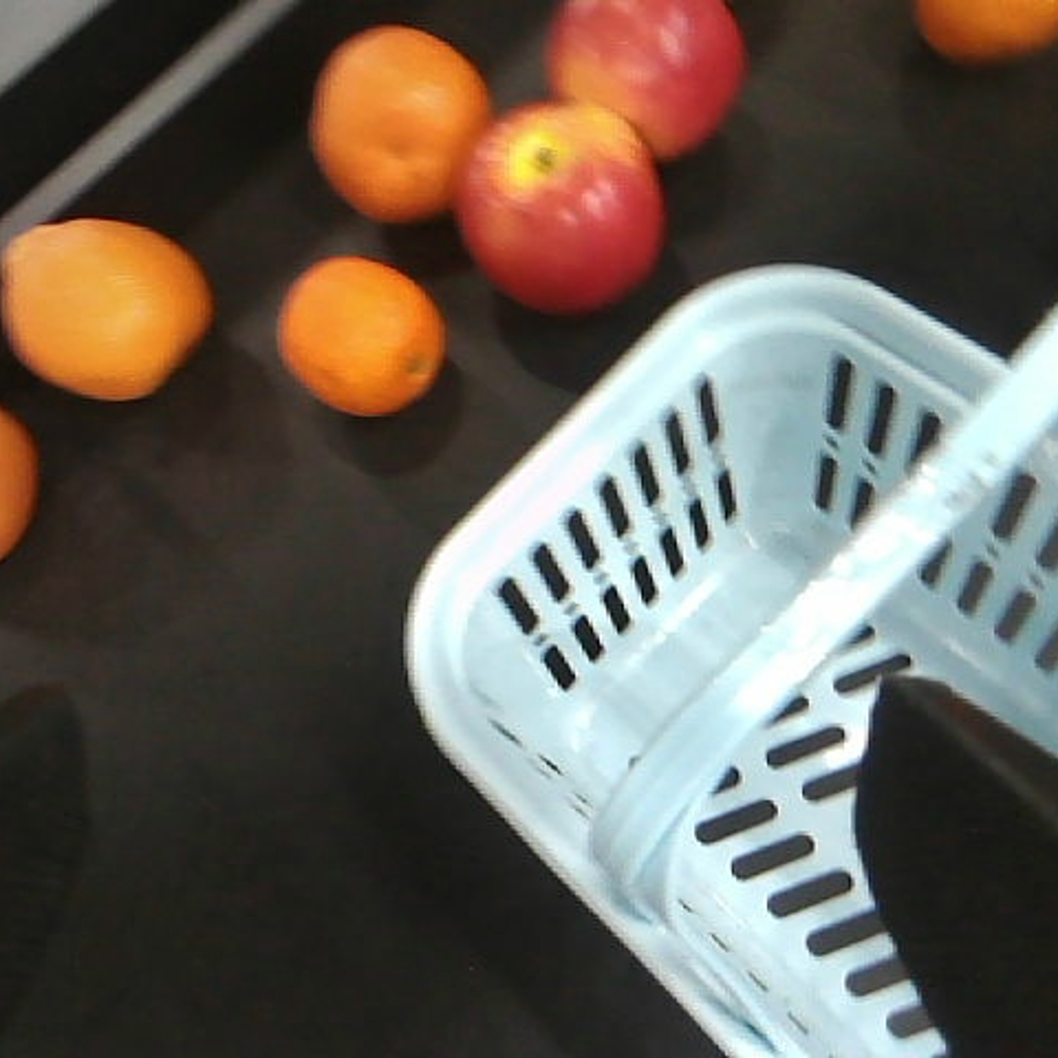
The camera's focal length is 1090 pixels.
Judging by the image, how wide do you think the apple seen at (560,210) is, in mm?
93 mm

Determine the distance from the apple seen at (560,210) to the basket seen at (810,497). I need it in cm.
16 cm

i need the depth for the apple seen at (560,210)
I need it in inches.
18 in

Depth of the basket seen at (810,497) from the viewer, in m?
0.44 m

